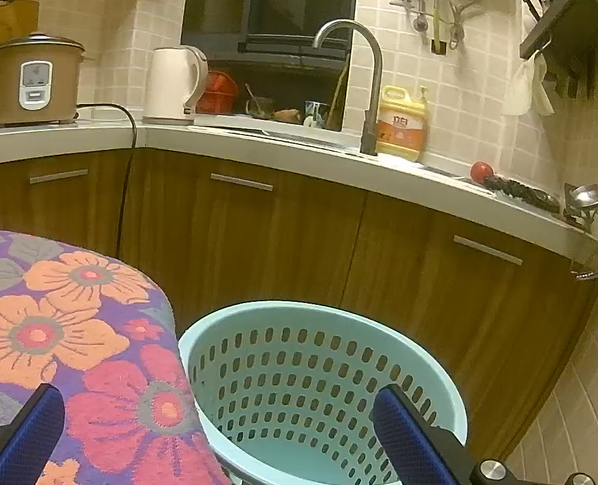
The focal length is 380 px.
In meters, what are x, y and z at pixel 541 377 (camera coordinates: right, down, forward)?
(0.517, 0.249, 0.630)

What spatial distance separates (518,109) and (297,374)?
72.5cm

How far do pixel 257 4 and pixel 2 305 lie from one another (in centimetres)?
145.4

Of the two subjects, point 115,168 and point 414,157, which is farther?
point 414,157

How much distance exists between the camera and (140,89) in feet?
4.013

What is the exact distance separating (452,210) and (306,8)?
3.360 ft

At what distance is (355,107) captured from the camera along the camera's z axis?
47.24 inches

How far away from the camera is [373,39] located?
37.19 inches

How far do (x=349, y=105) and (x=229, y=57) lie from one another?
0.518 meters

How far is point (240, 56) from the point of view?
1.326m

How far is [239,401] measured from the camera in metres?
0.419

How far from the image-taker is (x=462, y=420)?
0.925 ft

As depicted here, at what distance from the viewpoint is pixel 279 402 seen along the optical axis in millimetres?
448

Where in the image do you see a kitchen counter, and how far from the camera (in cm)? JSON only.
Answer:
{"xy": [285, 145], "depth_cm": 70.6}

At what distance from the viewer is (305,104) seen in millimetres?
1294

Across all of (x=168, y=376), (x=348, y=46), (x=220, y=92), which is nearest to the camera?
(x=168, y=376)

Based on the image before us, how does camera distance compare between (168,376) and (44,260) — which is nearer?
(168,376)

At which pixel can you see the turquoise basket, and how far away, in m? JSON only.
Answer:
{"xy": [322, 398], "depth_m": 0.446}

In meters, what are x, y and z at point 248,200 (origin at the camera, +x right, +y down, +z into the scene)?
(-0.101, -0.087, 0.769)
